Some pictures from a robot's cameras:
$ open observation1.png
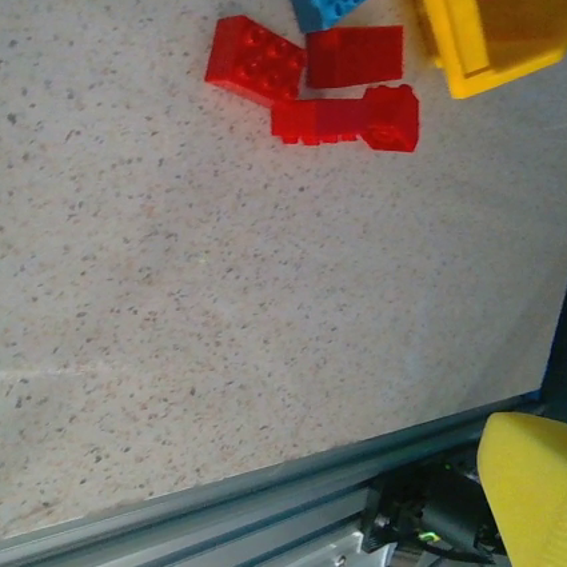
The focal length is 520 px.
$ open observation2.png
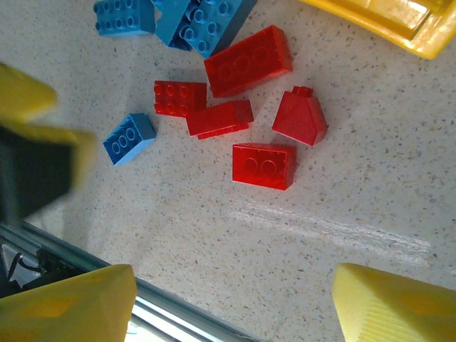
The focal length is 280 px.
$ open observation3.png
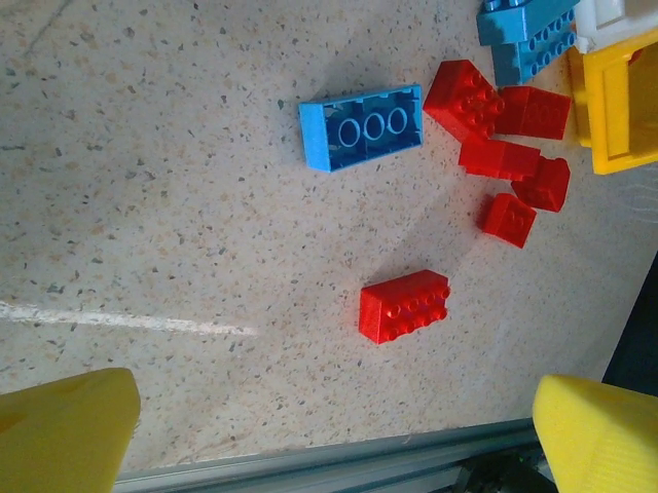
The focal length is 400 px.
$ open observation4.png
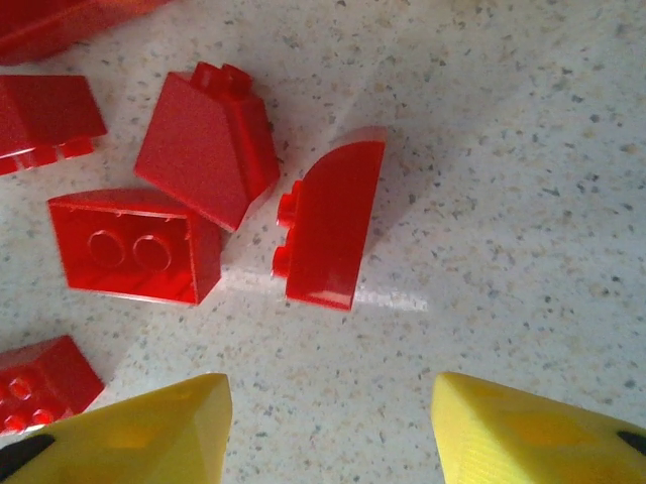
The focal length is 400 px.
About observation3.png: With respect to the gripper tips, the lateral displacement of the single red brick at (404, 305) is 4 centimeters right.
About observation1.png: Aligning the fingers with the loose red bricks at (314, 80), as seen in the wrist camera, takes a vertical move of 2 centimeters up.
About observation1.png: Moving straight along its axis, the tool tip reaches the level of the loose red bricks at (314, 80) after 24 centimeters.
